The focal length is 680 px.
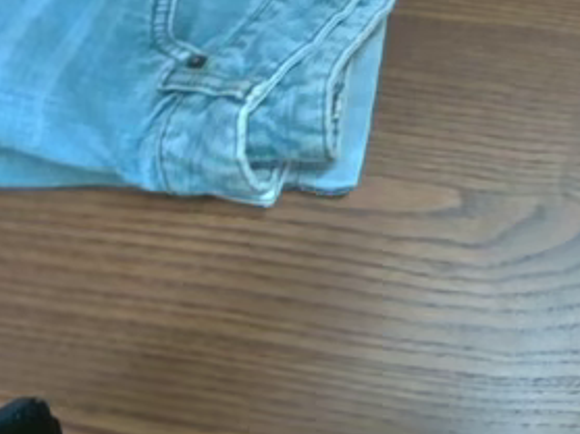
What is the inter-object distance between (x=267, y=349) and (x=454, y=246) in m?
0.096

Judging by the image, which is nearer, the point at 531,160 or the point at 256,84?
the point at 256,84

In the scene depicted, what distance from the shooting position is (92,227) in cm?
32.7

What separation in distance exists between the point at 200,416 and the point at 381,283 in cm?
9.7

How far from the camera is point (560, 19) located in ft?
1.059

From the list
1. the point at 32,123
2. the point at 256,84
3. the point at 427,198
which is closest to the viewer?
the point at 256,84

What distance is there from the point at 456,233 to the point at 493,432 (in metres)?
0.088

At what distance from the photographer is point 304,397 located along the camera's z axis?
0.295m

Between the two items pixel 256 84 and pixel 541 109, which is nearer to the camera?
pixel 256 84

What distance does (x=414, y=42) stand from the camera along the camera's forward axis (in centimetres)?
32.9

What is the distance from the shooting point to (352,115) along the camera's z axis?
0.996ft

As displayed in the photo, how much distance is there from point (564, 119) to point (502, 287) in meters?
0.088

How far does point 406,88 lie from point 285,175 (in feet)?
0.255

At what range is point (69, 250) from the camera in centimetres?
32.5

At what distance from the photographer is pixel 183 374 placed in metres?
0.305

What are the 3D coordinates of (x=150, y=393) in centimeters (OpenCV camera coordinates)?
(-5.9, 7.6, 30.4)

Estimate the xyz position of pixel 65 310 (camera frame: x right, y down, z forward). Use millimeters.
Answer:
(-98, 42, 319)

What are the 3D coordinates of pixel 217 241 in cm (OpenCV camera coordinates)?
(-3.2, 1.1, 31.7)

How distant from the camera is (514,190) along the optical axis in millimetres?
305

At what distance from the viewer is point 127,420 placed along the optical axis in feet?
0.994

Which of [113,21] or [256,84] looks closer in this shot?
[256,84]

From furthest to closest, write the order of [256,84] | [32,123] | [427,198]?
[427,198]
[32,123]
[256,84]
